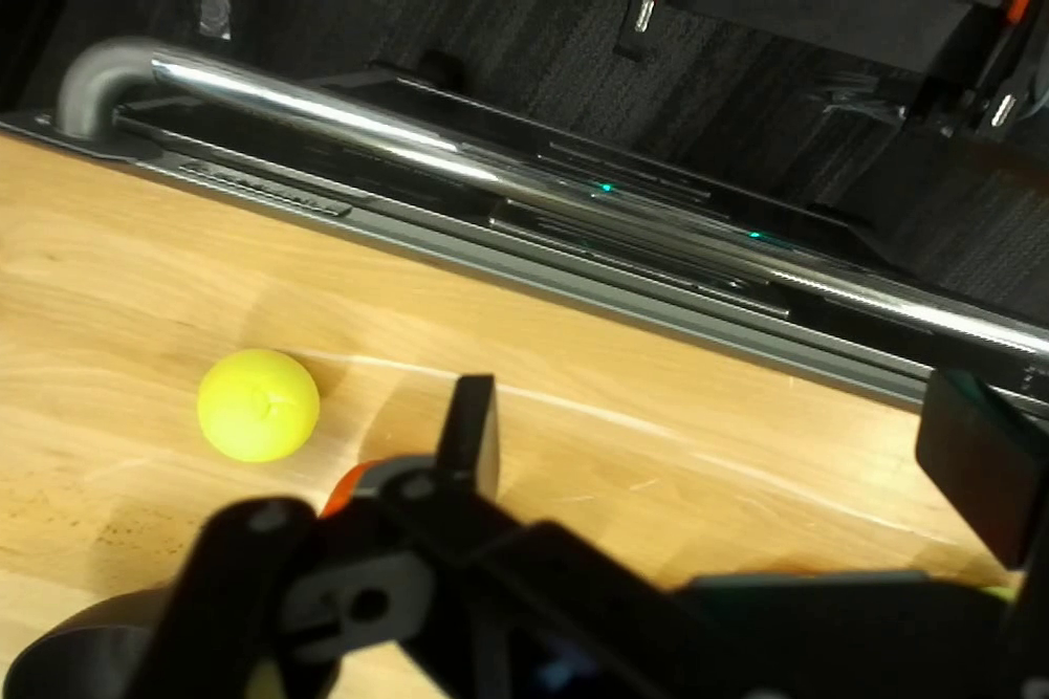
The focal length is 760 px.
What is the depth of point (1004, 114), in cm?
48.9
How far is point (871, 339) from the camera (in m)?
0.449
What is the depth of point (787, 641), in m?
0.088
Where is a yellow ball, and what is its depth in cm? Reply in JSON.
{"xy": [258, 401], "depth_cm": 38.5}
